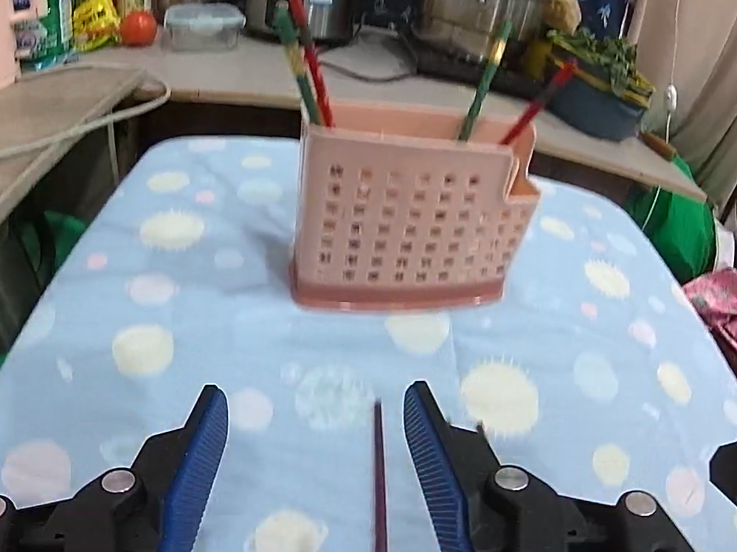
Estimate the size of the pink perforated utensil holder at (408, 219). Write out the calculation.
Actual span ≈ 15.7 cm
Opposite edges: (410, 309), (423, 107)
Span in the image = √((423 - 410)² + (309 - 107)²) = 202 px
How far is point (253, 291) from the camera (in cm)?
35.7
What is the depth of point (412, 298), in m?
0.353
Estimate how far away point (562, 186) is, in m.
0.581
